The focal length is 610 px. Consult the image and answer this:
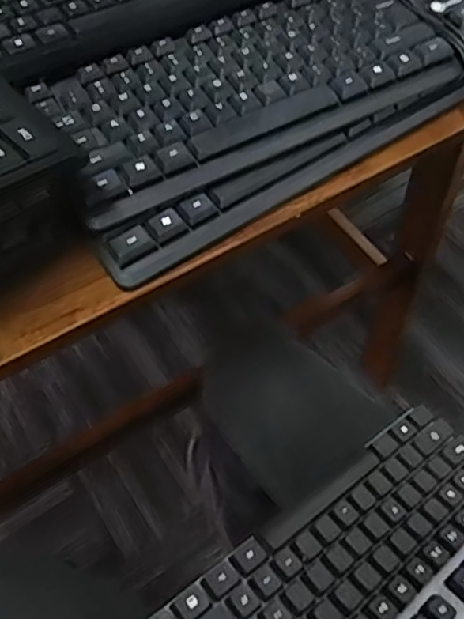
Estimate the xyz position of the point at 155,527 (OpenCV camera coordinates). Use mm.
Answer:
(-127, 359, 1025)

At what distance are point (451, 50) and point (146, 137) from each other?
22.8cm

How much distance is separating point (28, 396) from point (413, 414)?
810 millimetres

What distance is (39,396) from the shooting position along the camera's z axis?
3.688ft

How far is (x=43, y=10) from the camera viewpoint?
1.363 ft

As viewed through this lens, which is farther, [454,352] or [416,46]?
[454,352]

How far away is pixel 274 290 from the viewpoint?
1291 millimetres

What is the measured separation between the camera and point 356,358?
122.4 centimetres

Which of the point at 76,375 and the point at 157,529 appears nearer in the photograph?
the point at 157,529

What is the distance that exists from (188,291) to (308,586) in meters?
0.88

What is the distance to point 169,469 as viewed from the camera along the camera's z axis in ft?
3.60

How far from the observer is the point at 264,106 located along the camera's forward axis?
1.318ft

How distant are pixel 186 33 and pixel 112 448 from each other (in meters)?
0.82

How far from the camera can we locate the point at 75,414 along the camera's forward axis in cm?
111.9

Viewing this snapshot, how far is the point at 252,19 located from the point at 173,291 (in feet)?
2.65

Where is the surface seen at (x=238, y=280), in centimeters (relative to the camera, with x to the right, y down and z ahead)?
(1.3, -6.2, 128.6)

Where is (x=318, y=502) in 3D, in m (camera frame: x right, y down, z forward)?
(0.073, 0.163, 0.527)

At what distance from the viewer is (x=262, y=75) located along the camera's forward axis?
0.41 metres

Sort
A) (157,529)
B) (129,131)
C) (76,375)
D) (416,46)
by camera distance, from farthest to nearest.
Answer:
(76,375) > (157,529) > (416,46) > (129,131)

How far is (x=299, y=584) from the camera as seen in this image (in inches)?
15.62

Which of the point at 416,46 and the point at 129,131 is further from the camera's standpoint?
the point at 416,46

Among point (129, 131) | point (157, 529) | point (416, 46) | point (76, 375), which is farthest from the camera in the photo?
point (76, 375)

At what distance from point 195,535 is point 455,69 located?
81.7 centimetres
